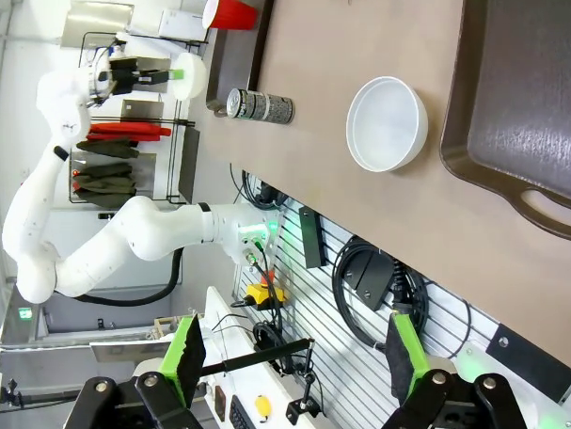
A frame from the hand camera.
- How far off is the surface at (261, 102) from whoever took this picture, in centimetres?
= 58.2
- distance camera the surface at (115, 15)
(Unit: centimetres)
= 297.0
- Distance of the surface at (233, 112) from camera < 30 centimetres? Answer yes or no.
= No.
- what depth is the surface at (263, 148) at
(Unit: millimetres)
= 711
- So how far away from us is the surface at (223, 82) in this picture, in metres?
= 0.895
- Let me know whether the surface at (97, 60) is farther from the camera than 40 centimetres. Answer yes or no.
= Yes.
